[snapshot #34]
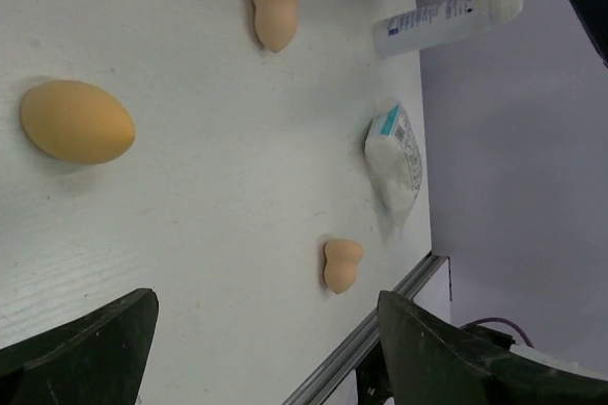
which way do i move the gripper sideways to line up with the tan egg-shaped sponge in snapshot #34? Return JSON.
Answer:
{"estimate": "left"}
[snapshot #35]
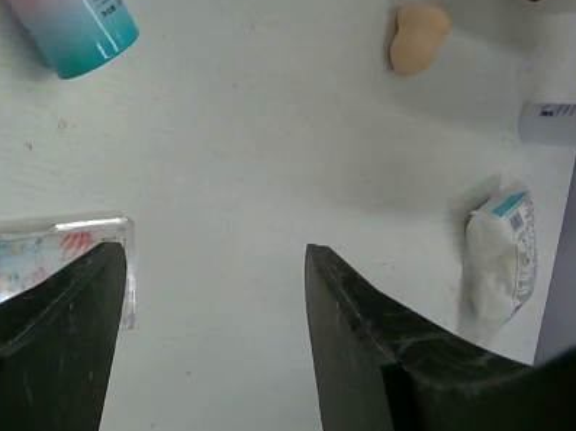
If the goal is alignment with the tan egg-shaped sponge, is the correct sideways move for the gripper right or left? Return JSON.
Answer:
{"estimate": "right"}
